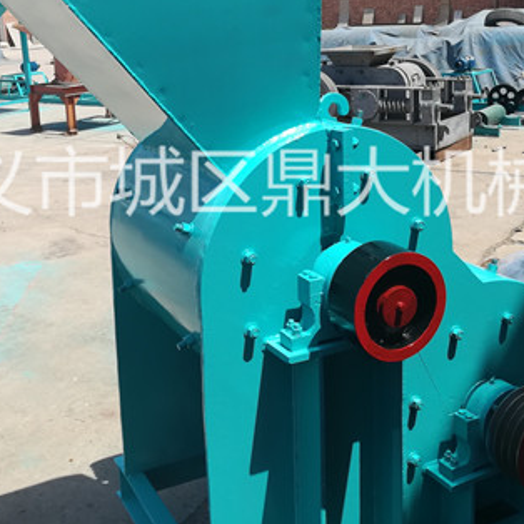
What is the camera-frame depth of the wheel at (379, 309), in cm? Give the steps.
Edges: (385, 241), (385, 362)
Real size across the line of sight ≈ 26.4 cm
Size in the image = 362 - 241 = 121 px
Focal length ≈ 750 px
Distance from the camera = focal length · real size / size in the image = 750 · 26.4 / 121 = 163.6 cm
